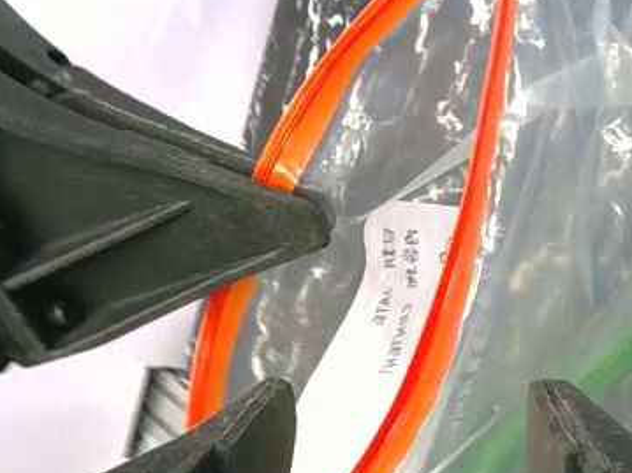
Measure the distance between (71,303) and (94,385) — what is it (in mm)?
563

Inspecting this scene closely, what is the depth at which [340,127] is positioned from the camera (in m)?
0.20

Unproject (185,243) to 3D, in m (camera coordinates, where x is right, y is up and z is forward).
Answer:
(-0.033, -0.002, 0.208)

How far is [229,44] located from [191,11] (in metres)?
0.04

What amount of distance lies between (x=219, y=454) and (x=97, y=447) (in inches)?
27.89

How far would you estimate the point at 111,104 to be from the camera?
0.21m

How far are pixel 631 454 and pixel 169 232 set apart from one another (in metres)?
0.14

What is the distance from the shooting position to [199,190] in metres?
0.20

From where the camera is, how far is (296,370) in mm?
228

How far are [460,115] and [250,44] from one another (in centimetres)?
55.2

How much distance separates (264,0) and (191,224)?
22.05 inches

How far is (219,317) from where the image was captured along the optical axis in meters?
0.22

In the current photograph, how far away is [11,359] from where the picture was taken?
0.692ft

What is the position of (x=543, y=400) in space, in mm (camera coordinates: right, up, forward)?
(38, -28, 124)

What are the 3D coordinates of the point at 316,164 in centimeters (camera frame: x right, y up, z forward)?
(0.1, 1.8, 20.3)

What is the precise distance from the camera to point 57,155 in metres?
0.20

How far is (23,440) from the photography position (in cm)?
71.9

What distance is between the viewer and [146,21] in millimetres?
690
